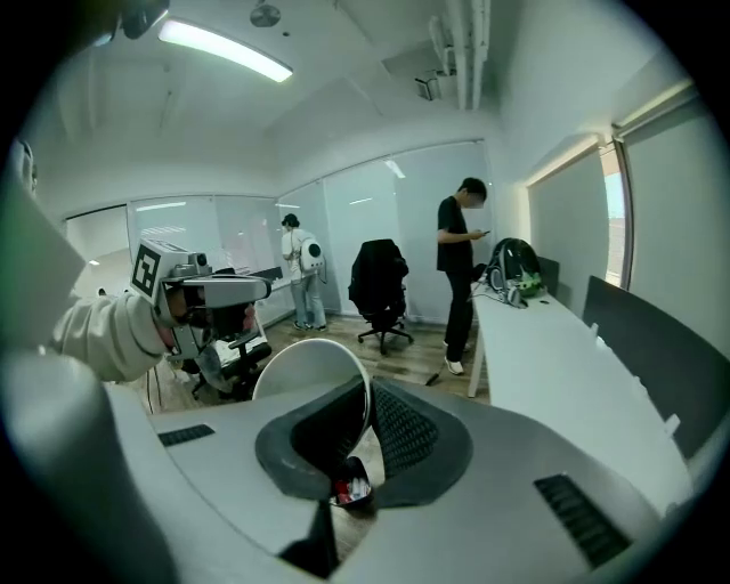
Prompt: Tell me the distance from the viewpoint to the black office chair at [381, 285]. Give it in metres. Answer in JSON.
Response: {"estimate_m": 1.506}

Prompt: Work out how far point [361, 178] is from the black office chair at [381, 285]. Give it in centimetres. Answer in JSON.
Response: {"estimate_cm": 157.5}

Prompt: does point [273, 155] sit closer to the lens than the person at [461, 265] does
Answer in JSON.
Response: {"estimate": false}

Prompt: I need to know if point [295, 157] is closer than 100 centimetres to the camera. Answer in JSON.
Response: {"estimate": false}

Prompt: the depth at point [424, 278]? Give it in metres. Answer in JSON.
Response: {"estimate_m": 2.180}

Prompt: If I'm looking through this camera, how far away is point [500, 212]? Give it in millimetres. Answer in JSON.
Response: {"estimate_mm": 1545}

